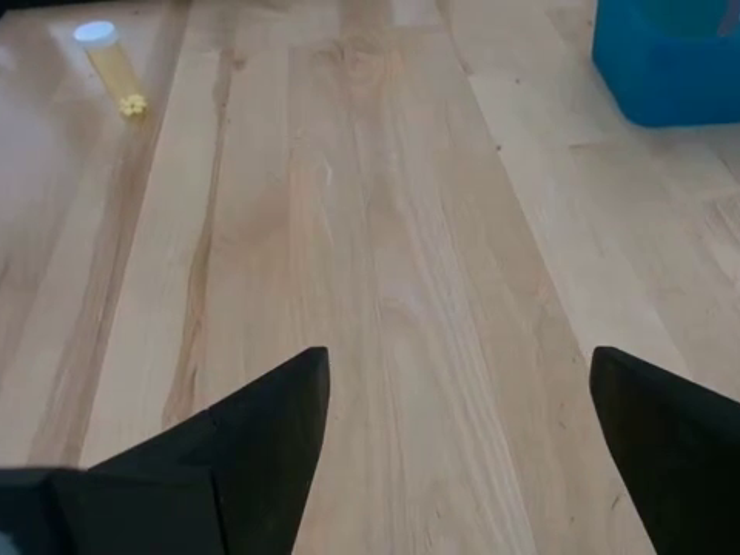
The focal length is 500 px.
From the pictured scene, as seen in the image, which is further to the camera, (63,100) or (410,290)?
(63,100)

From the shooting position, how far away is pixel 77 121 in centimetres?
39.4

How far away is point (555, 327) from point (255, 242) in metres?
0.17

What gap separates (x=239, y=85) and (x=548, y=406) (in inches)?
13.29

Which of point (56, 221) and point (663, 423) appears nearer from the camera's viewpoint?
point (663, 423)

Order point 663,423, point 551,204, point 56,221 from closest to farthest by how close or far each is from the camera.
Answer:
point 663,423
point 551,204
point 56,221

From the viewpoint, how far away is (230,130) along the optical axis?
37.0 cm

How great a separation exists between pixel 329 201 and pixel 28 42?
14.70 inches

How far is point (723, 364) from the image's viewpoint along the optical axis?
0.728 feet

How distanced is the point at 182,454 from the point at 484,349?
195mm

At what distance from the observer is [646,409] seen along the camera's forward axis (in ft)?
0.26

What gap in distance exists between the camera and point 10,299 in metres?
0.29

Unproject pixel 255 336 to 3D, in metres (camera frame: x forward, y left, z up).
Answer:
(0.258, 0.058, -0.030)

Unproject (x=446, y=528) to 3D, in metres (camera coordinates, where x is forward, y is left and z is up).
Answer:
(0.194, -0.030, -0.099)

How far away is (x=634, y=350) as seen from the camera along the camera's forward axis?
231 millimetres

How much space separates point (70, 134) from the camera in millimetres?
383

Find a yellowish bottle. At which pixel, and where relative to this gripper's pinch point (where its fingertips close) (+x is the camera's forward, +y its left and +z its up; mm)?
(110, 62), offset (250, 198, 168)

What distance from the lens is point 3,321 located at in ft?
0.92
